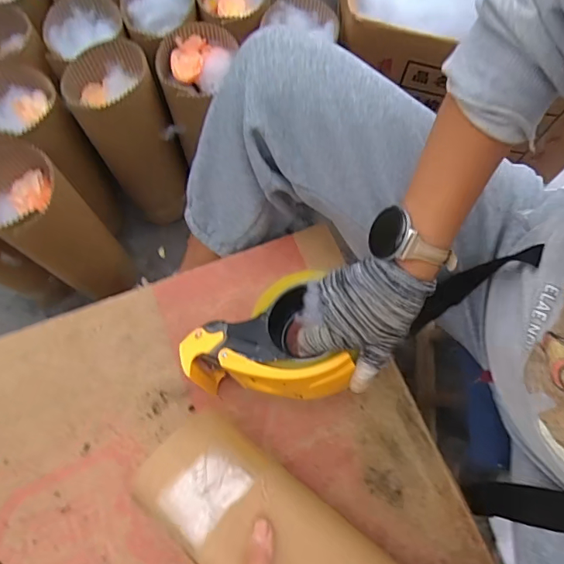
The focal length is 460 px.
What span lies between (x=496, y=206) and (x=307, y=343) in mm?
220

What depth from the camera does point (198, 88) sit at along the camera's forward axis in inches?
22.32

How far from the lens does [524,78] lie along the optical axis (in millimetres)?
283

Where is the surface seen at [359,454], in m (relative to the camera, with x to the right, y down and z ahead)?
(0.078, 0.172, 0.455)

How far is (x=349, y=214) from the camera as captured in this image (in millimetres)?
442

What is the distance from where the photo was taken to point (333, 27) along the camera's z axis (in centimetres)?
55.7

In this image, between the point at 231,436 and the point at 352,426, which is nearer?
the point at 231,436

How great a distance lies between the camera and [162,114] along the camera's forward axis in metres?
0.562

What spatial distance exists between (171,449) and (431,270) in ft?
0.821

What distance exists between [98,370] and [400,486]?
32.5cm

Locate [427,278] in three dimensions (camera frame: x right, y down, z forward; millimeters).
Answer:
(113, -3, 354)

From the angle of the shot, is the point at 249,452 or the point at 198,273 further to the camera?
the point at 198,273

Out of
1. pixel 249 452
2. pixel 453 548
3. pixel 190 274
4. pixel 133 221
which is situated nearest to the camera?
pixel 249 452

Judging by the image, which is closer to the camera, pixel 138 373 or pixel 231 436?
pixel 231 436

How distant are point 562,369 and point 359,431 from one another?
240mm

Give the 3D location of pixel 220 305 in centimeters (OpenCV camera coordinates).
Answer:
(-6.8, 2.6, 50.5)

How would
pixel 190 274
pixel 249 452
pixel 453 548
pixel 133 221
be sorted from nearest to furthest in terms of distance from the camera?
1. pixel 249 452
2. pixel 453 548
3. pixel 190 274
4. pixel 133 221

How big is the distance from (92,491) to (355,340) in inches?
11.61

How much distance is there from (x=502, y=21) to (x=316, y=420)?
367 mm

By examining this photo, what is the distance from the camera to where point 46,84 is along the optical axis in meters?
0.527

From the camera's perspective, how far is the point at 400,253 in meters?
0.350

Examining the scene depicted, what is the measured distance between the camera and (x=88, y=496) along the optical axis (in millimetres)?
435

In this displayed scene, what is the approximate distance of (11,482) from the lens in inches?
17.13
